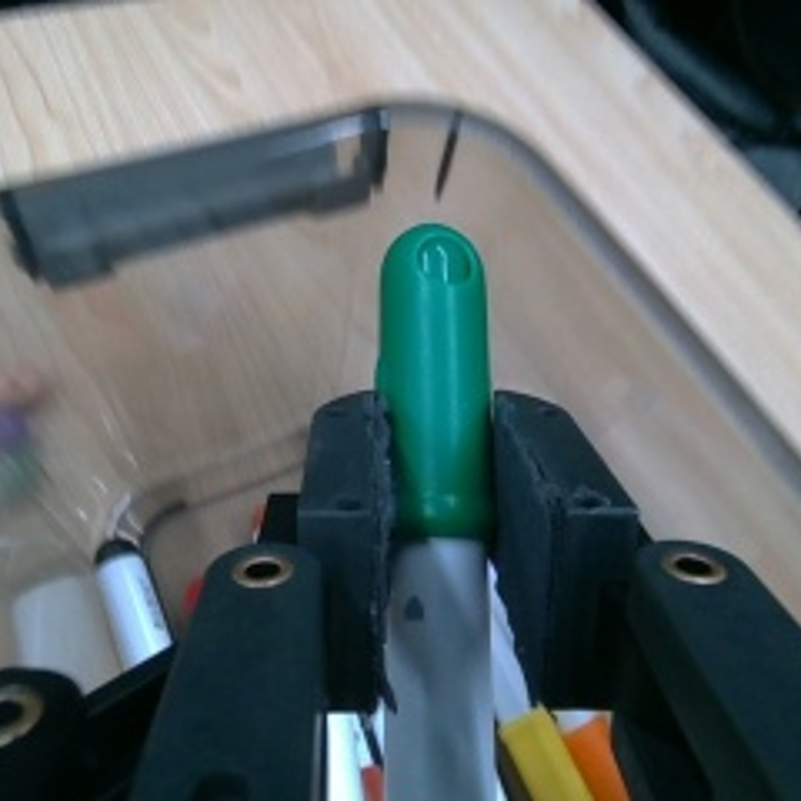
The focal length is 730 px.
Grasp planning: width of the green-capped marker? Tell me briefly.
About 18mm, judging by the image.
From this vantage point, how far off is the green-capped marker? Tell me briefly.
Close to 115mm.
